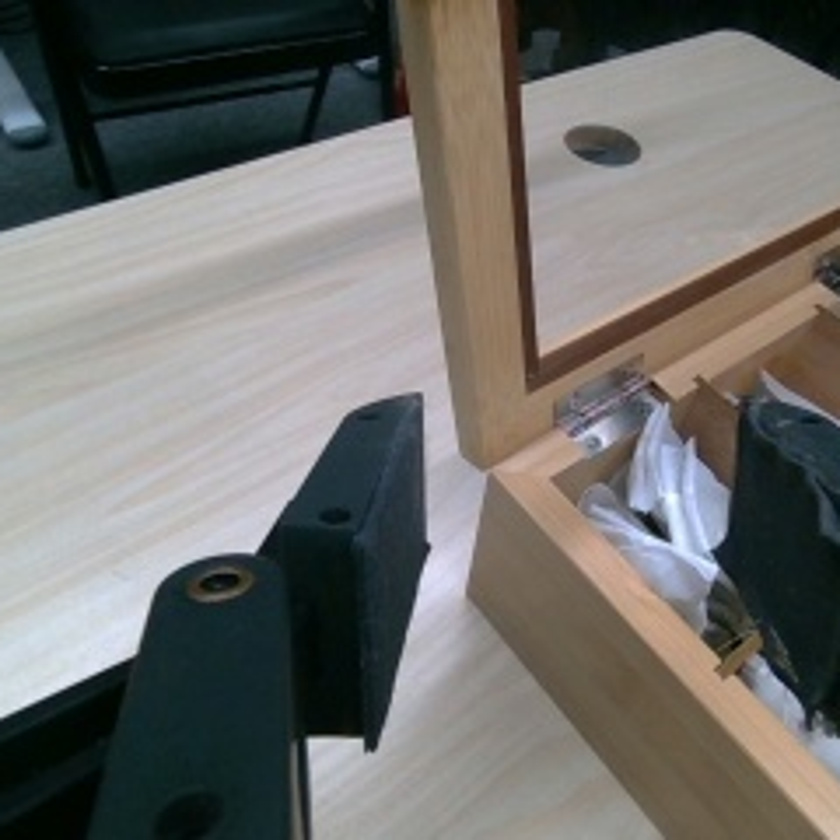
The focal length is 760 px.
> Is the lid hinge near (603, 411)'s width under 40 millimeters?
yes
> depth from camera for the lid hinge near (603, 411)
9.3 inches
